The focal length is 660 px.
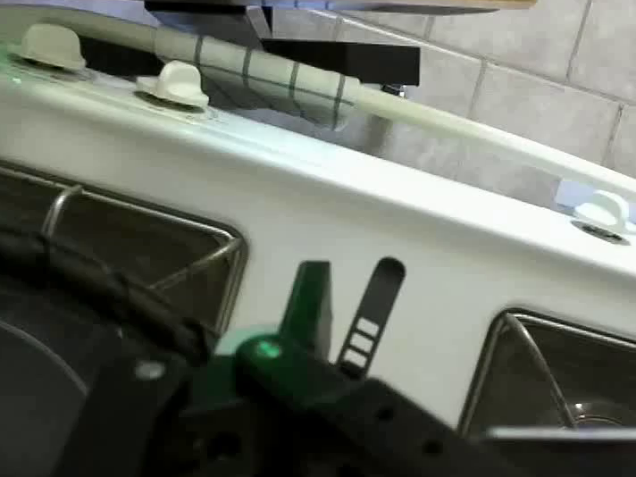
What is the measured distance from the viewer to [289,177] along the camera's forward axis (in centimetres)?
41.7

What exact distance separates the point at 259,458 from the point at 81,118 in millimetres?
341

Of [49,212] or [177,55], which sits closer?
[49,212]

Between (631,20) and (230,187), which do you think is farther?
(631,20)

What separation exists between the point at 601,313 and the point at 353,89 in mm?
239

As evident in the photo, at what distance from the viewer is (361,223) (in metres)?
0.426

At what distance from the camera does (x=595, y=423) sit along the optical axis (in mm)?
449

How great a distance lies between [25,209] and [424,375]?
0.911 ft

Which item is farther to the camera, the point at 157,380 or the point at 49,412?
the point at 49,412

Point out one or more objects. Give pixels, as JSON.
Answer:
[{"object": "oven handle", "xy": [523, 150]}]

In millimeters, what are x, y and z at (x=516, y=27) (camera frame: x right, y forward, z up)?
(399, 1274, 426)

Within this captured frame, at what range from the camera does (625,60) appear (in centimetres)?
128.4

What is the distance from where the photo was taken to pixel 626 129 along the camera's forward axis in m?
1.303

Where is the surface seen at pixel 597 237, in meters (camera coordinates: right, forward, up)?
(0.199, 0.450, 0.001)

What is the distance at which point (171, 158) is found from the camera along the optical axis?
41.8 cm

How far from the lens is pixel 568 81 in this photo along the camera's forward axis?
1290 millimetres

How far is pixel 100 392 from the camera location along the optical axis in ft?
0.346

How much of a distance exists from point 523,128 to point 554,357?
3.093 feet
